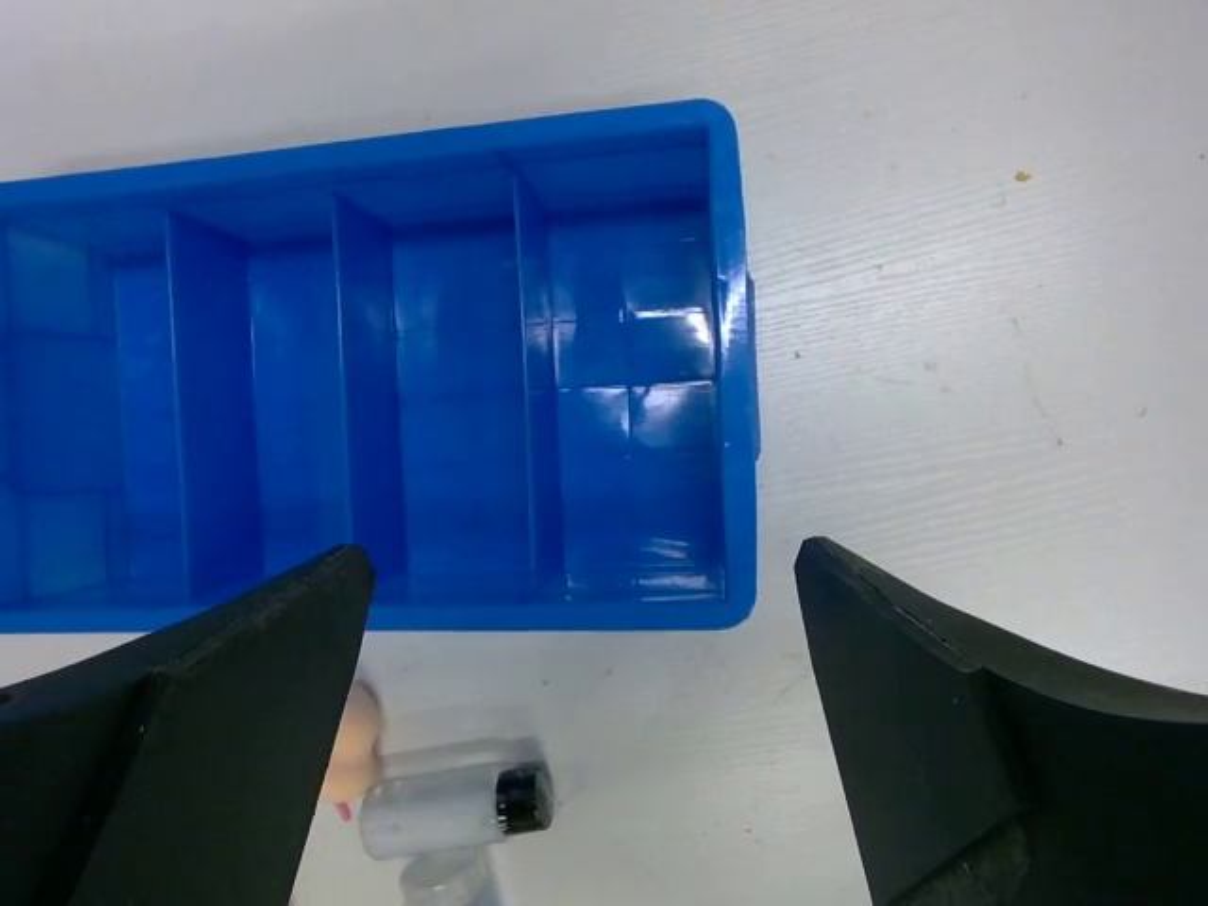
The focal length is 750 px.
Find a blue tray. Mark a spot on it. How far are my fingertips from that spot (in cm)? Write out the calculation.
Where the fingertips would meet: at (581, 555), depth ≈ 14.9 cm
Blue tray: at (737, 340), depth ≈ 27.4 cm
Forward = object depth - fingertip depth = 27.4 - 14.9 = 12.5 cm
Right of the fingertips ≈ 5.3 cm
Down from the fingertips ≈ -6.2 cm
Distance = √(forward² + right² + down²) = √(12.5² + 5.3² + (-6.2)²) = 14.9 cm
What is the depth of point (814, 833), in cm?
35.7
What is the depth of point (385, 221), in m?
0.363
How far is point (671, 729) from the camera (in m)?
0.366
